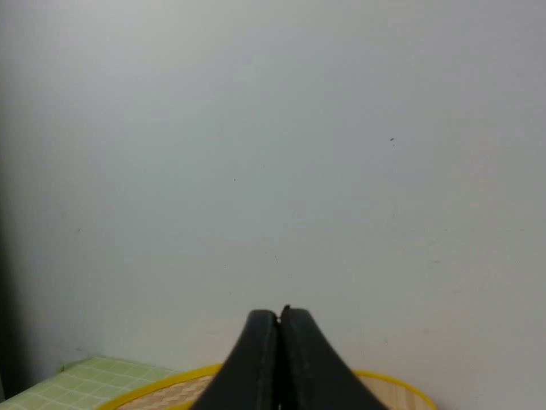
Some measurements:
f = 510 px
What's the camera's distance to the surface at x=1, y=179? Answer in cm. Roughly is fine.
118 cm.
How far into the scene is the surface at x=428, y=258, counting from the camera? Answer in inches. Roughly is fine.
Approximately 27 in.
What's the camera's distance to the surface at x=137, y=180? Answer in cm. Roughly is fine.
About 94 cm from the camera.
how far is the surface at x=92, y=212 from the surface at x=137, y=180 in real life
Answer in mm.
~160 mm
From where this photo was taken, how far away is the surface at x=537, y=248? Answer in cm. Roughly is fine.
The depth is 60 cm.
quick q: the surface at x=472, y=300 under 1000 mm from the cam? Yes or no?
yes
